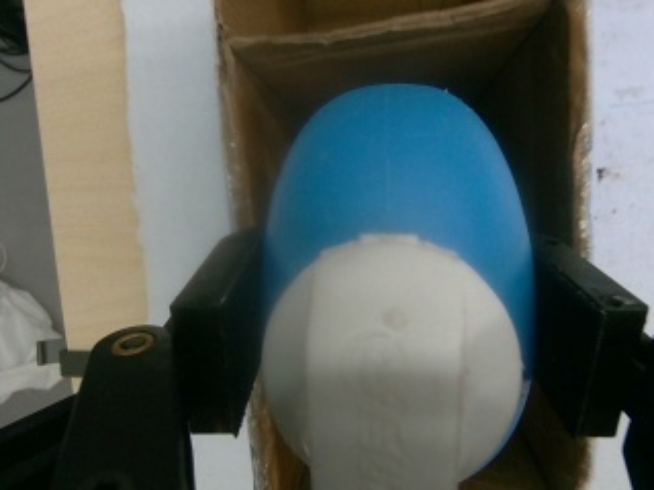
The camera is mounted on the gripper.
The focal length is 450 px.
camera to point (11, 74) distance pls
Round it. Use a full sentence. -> Looking through the camera, point (11, 74) is about 1.06 m away.
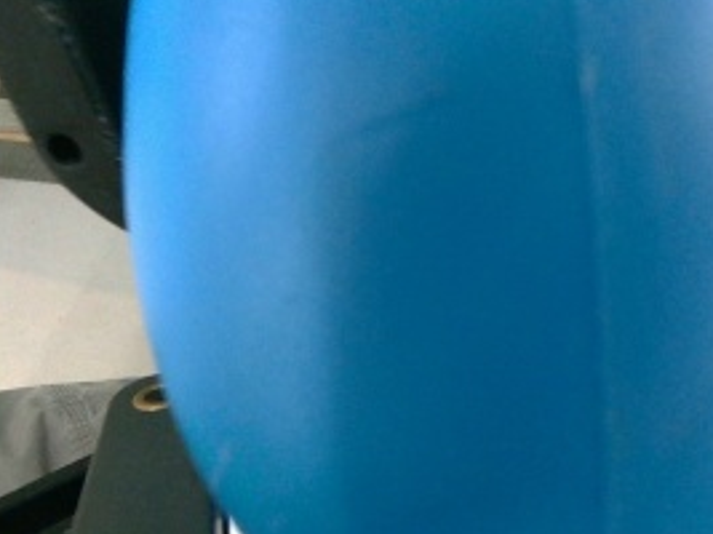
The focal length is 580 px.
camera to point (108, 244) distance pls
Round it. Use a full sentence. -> Looking through the camera, point (108, 244) is about 1.22 m away.
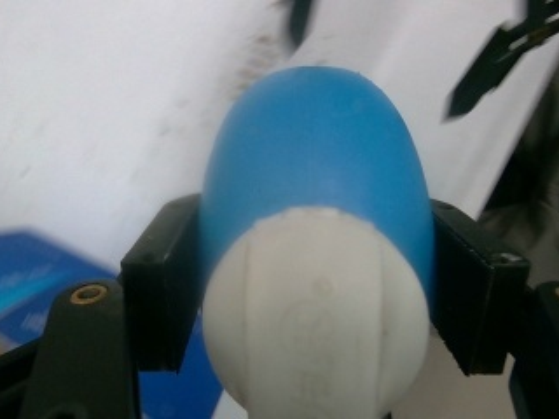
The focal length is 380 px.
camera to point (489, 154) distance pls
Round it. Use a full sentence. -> Looking through the camera, point (489, 154) is about 0.34 m away.
